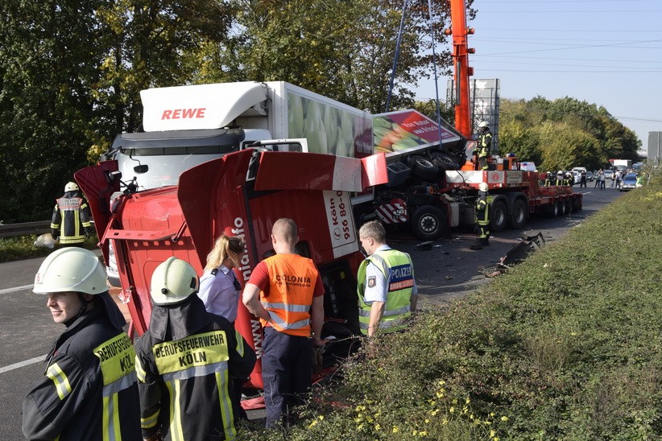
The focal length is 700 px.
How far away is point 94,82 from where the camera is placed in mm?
17853

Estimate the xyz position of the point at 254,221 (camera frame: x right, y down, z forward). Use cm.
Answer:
(-64, 1, 590)

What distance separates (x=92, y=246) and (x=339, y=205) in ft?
34.0

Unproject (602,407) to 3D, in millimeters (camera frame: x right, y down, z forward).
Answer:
(1511, 1041, 3885)

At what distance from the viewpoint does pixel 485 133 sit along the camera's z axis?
18.9 meters

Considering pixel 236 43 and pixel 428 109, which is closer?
pixel 236 43

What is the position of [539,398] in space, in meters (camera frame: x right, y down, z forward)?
(1.22, 1.04, 4.07)

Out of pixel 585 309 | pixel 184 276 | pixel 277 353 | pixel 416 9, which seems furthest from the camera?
pixel 416 9

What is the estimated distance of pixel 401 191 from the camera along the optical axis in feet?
54.8

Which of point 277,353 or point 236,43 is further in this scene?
point 236,43

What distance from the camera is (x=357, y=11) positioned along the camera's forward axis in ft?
86.0

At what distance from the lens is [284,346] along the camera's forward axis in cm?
450

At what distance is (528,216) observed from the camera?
21.6 meters

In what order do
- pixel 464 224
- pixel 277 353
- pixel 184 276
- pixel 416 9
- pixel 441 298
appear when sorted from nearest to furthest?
pixel 184 276, pixel 277 353, pixel 441 298, pixel 464 224, pixel 416 9

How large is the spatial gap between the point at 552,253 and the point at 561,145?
6000 centimetres

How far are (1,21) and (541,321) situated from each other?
15.3 metres

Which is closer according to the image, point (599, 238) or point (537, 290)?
point (537, 290)

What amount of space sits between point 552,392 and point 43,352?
17.9 ft

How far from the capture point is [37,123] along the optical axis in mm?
17047

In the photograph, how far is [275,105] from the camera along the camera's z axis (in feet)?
33.8

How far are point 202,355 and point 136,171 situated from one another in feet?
19.0

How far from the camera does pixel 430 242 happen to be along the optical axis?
15.8 metres

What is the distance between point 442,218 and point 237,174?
11.3 meters
